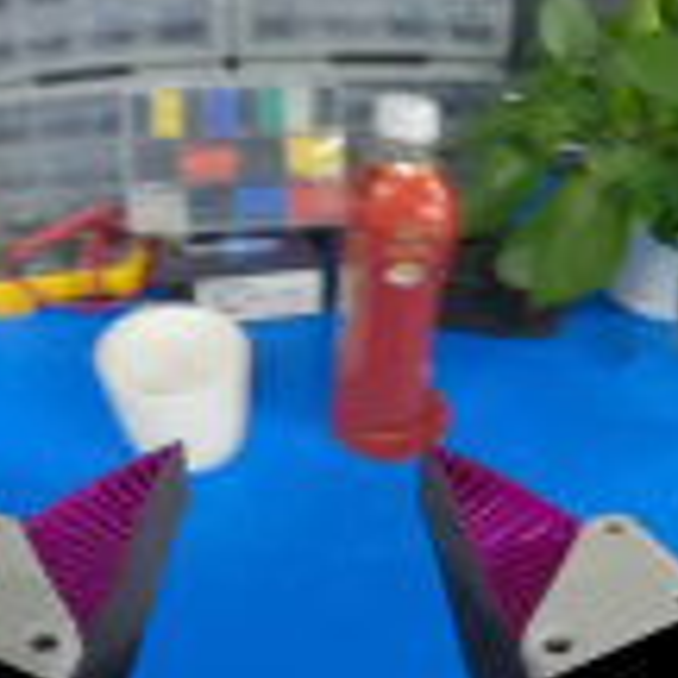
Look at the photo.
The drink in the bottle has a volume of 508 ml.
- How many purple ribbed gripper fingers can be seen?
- Two
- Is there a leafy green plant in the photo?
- Yes, there is
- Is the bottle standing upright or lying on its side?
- Standing upright
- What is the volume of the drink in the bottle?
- 508 ml
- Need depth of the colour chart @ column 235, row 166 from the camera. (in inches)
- 18.0 inches
